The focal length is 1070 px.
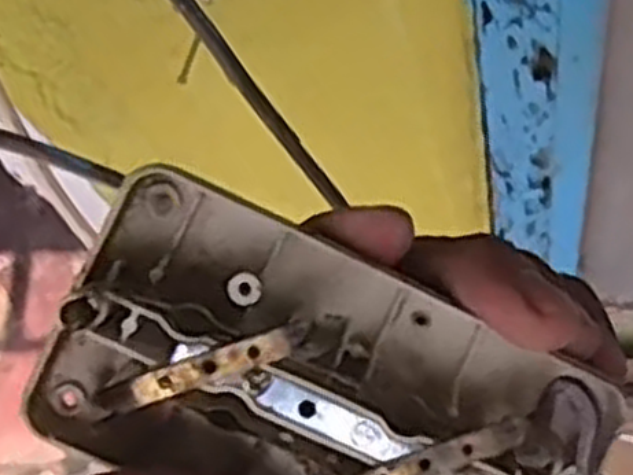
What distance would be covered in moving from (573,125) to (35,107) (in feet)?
1.438

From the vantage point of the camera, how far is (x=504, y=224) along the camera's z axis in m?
1.083

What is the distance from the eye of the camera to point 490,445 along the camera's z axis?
0.195 m

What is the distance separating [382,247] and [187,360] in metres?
0.042

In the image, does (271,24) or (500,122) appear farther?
(500,122)

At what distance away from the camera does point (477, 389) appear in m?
0.211

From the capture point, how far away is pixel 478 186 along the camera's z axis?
1005 mm

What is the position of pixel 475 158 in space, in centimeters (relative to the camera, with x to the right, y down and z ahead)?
(14.1, -7.0, 94.4)

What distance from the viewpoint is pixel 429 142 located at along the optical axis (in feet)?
2.941

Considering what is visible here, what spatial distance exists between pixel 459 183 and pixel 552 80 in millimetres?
177

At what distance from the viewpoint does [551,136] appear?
90.9cm

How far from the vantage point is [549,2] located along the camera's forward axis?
0.725m

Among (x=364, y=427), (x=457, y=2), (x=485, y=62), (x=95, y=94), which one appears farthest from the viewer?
(x=95, y=94)

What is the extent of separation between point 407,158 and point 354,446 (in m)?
0.743

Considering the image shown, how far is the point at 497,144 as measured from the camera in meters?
0.937

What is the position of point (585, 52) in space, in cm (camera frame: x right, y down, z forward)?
(20.0, -13.8, 78.8)

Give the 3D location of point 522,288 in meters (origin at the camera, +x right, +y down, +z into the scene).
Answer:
(0.039, 0.010, 0.199)

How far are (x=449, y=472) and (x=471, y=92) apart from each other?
2.177 ft

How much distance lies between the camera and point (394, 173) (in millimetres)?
953

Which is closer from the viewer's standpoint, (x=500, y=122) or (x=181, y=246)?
(x=181, y=246)

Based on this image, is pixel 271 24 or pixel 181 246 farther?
pixel 271 24

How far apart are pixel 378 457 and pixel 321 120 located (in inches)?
27.22

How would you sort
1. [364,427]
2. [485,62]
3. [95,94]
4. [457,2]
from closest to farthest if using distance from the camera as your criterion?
[364,427]
[457,2]
[485,62]
[95,94]
